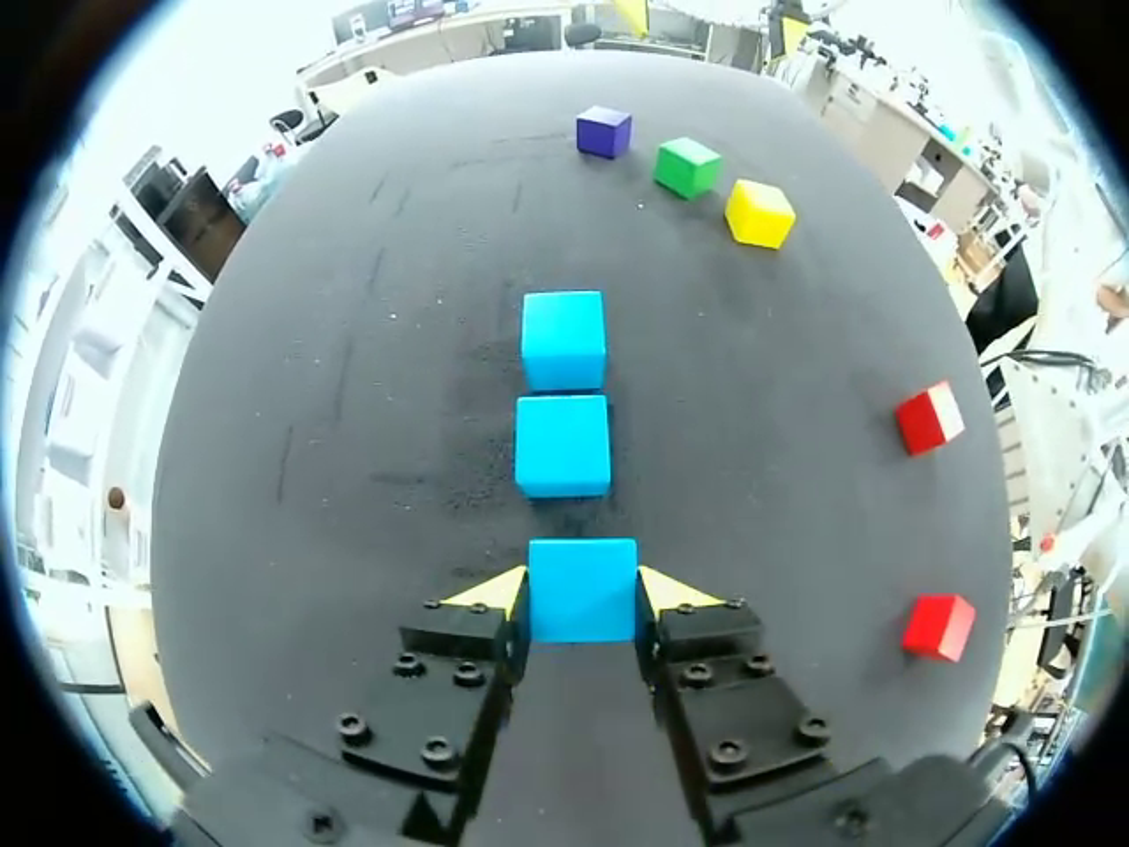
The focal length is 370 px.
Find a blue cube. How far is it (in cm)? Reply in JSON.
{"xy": [561, 457], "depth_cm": 12.0}
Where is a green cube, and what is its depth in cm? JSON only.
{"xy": [688, 166], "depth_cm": 17.9}
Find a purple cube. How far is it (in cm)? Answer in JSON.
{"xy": [602, 127], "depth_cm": 19.2}
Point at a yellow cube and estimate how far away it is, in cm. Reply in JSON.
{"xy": [759, 210], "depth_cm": 16.4}
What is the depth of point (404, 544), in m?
0.137
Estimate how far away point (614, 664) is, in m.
0.124
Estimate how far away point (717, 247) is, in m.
0.188
